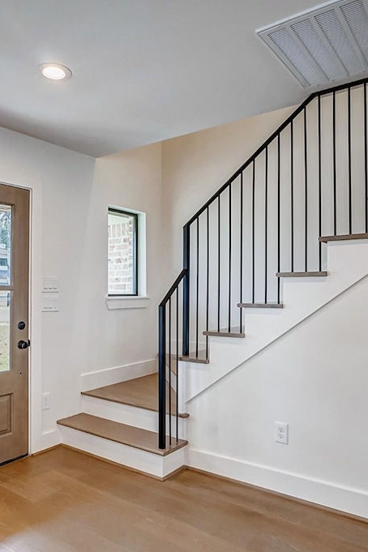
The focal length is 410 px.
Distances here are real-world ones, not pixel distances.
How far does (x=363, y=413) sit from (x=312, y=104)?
2.40 meters

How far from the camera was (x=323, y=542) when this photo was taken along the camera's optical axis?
7.13 feet

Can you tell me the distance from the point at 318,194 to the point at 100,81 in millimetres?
1990

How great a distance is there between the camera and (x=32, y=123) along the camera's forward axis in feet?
9.63

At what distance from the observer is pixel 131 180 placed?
14.0ft

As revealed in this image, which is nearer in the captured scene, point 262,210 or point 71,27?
point 71,27

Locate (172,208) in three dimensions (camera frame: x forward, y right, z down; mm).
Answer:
(4627, -139, -748)

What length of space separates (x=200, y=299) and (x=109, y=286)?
947 millimetres

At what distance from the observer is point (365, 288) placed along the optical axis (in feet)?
7.96

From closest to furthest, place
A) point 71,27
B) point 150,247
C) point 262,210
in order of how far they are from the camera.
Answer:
1. point 71,27
2. point 262,210
3. point 150,247

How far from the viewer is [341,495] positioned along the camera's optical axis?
247 centimetres

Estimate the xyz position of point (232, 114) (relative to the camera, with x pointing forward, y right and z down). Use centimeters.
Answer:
(289, 33, -111)

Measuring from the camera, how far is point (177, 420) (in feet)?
10.1

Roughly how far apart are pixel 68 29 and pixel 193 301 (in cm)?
287

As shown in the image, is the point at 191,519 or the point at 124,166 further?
the point at 124,166

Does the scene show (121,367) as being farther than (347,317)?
Yes

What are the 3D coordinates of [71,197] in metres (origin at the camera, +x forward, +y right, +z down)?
(3.58, -0.99, -0.69)

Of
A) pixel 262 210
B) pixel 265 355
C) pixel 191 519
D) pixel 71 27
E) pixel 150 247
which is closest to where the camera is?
pixel 71 27

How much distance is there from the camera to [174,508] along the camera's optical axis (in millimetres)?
2448

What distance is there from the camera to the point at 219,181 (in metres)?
4.20

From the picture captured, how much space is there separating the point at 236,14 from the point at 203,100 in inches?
32.4

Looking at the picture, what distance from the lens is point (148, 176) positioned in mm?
4522

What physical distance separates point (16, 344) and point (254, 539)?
2.07 m
